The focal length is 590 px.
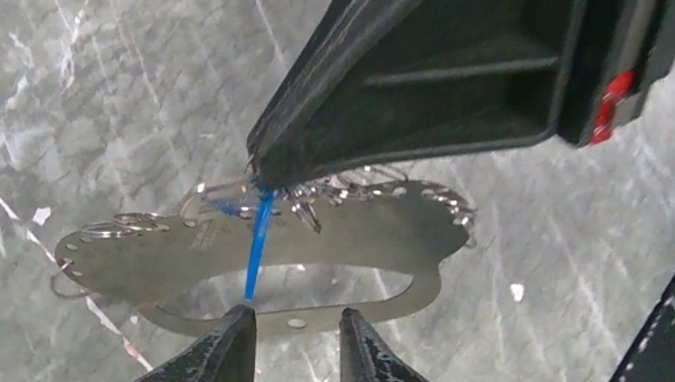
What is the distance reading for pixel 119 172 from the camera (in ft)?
0.888

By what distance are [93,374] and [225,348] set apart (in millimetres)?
153

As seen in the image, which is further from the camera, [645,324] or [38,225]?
[645,324]

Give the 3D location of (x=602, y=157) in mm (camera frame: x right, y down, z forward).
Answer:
(174, -21, 395)

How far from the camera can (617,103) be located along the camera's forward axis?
6.00 inches

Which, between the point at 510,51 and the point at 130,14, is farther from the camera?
the point at 130,14

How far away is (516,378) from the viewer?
0.302 metres

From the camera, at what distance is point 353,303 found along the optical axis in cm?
28.2

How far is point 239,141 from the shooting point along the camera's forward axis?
0.985 feet

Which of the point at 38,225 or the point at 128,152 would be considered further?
the point at 128,152

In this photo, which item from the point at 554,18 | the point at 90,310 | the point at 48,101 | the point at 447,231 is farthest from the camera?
the point at 48,101

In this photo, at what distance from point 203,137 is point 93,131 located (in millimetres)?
51

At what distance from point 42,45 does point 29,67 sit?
14mm

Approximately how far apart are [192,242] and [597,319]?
0.252m

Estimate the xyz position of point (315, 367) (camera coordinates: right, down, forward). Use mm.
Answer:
(-10, 82, 265)

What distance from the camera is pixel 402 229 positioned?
199 mm

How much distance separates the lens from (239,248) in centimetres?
19.4

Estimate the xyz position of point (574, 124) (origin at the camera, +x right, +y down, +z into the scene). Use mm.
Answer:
(62, -17, 157)

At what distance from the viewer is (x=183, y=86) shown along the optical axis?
30.2 cm

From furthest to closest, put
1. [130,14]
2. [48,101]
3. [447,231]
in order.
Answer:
[130,14] > [48,101] > [447,231]

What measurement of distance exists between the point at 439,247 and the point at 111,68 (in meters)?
0.187

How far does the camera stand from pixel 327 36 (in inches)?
5.78

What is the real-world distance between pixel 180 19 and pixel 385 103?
202 millimetres
